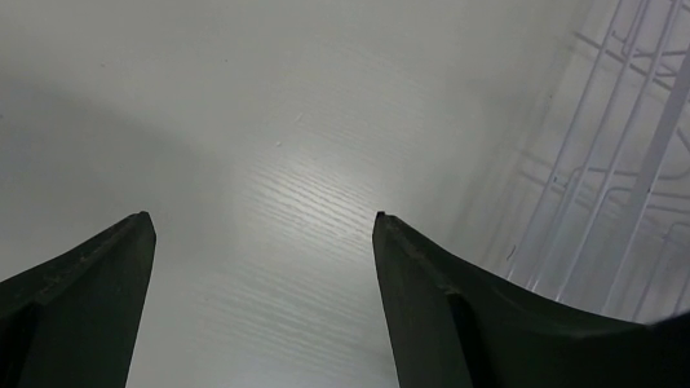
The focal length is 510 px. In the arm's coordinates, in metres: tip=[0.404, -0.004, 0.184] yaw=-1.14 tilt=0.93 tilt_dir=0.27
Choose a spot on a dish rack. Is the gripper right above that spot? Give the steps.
Dish rack: pixel (605, 245)
Where the gripper would land: (217, 204)
Gap right in the picture ≈ 0.283 m
Gap up in the picture ≈ -0.036 m
Picture right, in the arm's axes = (cos(yaw), sin(yaw)) = (cos(-1.14), sin(-1.14)) = (0.418, -0.909)
Picture up, in the arm's axes = (-sin(yaw), cos(yaw)) = (0.909, 0.418)
Move = gap right × picture right + gap up × picture up = 0.283 × (0.418, -0.909) + (-0.036) × (0.909, 0.418) = (0.086, -0.272) m
Target = tip + move = (0.404, -0.004) + (0.086, -0.272) = (0.490, -0.276) m
Length of the move = √(0.086² + (-0.272)²) = 0.285 m
Lined up (within 0.02 m)? 0.285 ≥ 0.02, so no
